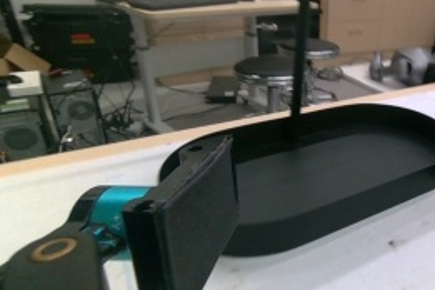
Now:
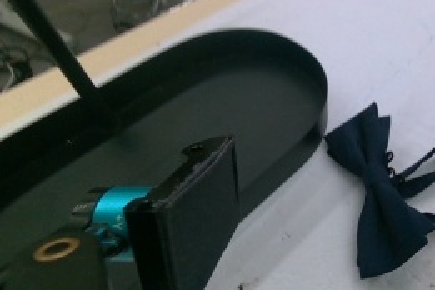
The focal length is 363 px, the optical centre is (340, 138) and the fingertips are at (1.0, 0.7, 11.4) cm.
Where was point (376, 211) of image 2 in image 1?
out of view
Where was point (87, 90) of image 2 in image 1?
[295, 113]
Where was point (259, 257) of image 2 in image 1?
[404, 229]
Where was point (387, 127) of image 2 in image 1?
out of view
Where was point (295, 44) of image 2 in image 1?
[431, 118]
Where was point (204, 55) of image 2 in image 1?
[360, 119]
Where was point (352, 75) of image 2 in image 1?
out of view
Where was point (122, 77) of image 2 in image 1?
[316, 113]
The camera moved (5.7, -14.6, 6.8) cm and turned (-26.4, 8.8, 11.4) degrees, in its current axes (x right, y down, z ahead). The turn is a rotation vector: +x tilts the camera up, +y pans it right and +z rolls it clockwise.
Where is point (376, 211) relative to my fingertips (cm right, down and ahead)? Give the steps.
Match in image 1: out of view, so can't triangulate
Estimated depth: about 22.5 cm
Right of the camera = (x - centre x) * depth / focal length = (376 - 340) * 22.5 / 363 = 2.2 cm
Down from the camera = (y - centre y) * depth / focal length = (211 - 138) * 22.5 / 363 = 4.5 cm
Offset = (right, down, depth) - fingertips = (2.2, 4.5, 22.5) - (1.0, 0.7, 11.4) = (1.2, 3.8, 11.1) cm
Is that point where the fingertips would close? no
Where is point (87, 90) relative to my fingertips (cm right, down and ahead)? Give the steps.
Match in image 1: (295, 113)
Lens distortion: small
Corrected for the turn = (295, 113) rotated by (26.4, -8.8, -11.4) degrees = (201, -60)
Shift in y = -60 - 90 = -150 px
Pixels from centre = -60 - 138 = -198 px
Depth = (focal length * move down - pixels from centre * move ahead) / shift = (363 * (-14.6) - (-198) * 6.8) / (-150) = (-5299.8 - (-1346.4)) / (-150) = -3953.4 / (-150) = 26.4 cm
Right of the camera: about -18.6 cm
Down from the camera: about -3.5 cm
Offset = (right, down, depth) - fingertips = (-18.6, -3.5, 26.4) - (1.0, 0.7, 11.4) = (-19.6, -4.2, 15.0) cm
Is that point where the fingertips would close? no
